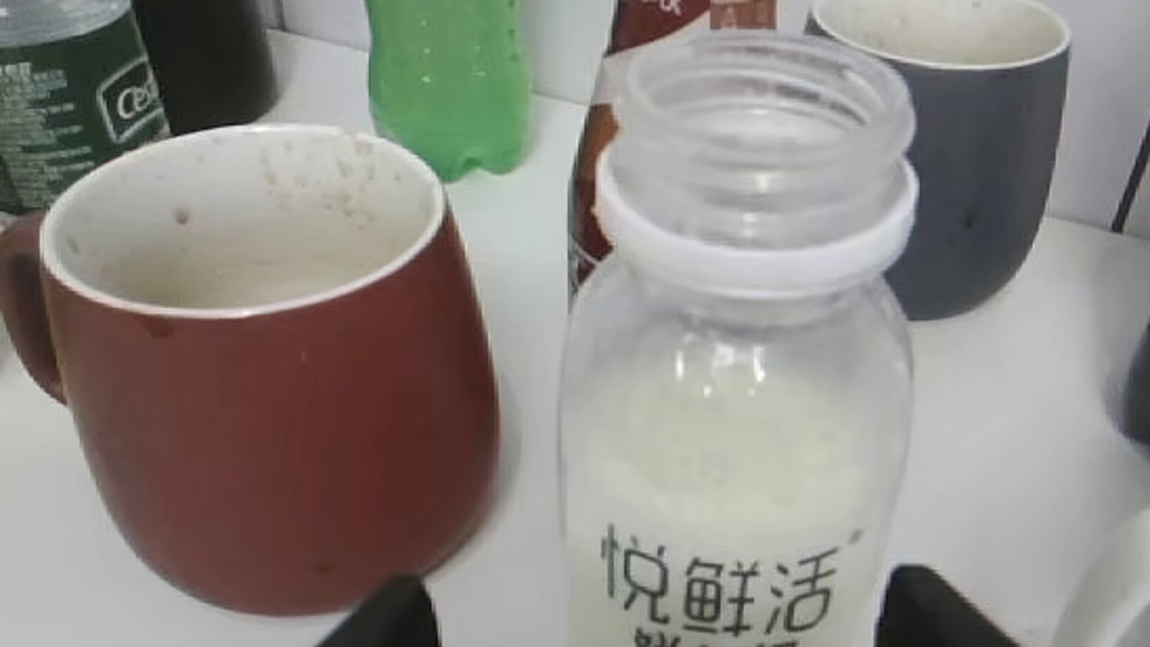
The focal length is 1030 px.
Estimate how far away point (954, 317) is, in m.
0.335
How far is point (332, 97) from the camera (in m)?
0.451
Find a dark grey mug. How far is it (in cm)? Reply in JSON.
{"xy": [979, 51], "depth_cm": 33.3}
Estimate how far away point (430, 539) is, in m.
0.231
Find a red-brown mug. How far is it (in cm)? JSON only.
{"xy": [285, 239], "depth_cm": 25.2}
